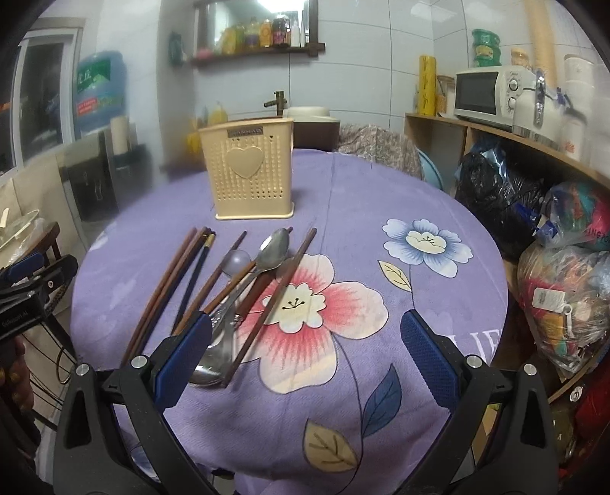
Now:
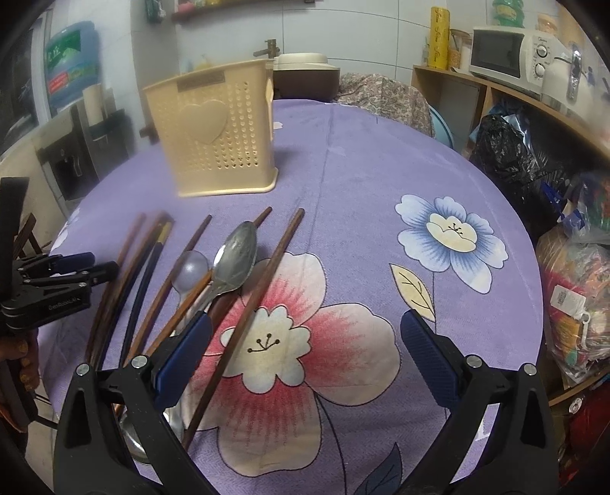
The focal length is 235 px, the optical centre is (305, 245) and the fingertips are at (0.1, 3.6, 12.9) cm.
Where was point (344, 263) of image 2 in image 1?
[346, 259]
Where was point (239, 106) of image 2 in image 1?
[272, 152]
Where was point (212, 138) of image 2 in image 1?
[250, 174]
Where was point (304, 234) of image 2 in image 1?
[317, 243]
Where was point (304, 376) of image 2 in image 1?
[322, 321]
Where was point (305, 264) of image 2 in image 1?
[319, 260]
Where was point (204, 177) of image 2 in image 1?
[240, 204]
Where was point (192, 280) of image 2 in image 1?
[239, 267]
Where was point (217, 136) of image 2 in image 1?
[253, 173]
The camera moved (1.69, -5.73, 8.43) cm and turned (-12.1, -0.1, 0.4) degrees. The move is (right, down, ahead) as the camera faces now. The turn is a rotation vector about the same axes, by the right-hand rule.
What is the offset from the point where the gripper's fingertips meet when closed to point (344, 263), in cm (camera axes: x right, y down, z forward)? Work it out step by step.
Same point in image 1: (346, 259)
Lens distortion: small
Without the rotation = (346, 259) rotated by (12.1, 0.1, -0.4) degrees = (347, 209)
Shift in y = 209 - 263 = -54 px
Pixels from centre = 209 - 245 = -36 px
Depth = (focal length * move down - pixels from centre * move ahead) / shift = (235 * (-5.73) - (-36) * 8.43) / (-54) = (-1346.55 - (-303.48)) / (-54) = -1043.07 / (-54) = 19.3 cm
Right of the camera = (x - centre x) * depth / focal length = (344 - 305) * 19.3 / 235 = 3.2 cm
Down from the camera = (y - centre y) * depth / focal length = (263 - 245) * 19.3 / 235 = 1.5 cm
From the fingertips = (right, down, depth) - fingertips = (3.2, 1.5, 19.3) - (0.1, 3.6, 12.9) = (3.1, -2.1, 6.4) cm
If I closed now, would that point be between the fingertips? no
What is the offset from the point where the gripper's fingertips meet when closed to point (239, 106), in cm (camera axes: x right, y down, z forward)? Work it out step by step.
Same point in image 1: (272, 152)
Lens distortion: too large to triangulate
Depth ~ 19.5 cm
Right of the camera ~ -6.5 cm
Down from the camera ~ -13.8 cm
From the fingertips = (right, down, depth) - fingertips = (-6.5, -13.8, 19.5) - (0.1, 3.6, 12.9) = (-6.6, -17.4, 6.6) cm
If I closed now, would that point be between the fingertips? no
